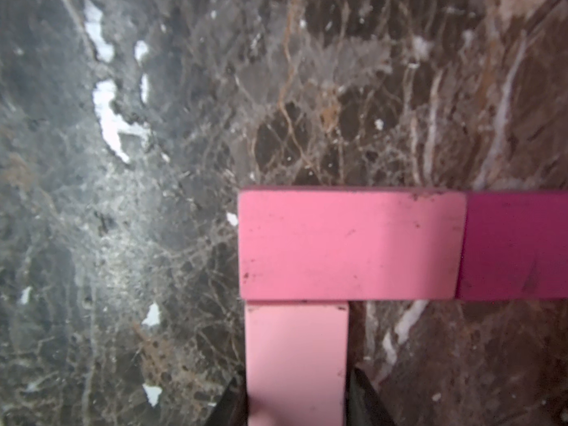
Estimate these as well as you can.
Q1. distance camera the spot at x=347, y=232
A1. 0.072 m.

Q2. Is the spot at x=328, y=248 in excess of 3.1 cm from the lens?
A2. Yep.

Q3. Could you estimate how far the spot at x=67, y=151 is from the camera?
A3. 0.084 m.

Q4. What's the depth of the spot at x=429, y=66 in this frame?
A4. 0.079 m.

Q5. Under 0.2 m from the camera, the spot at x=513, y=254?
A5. Yep.

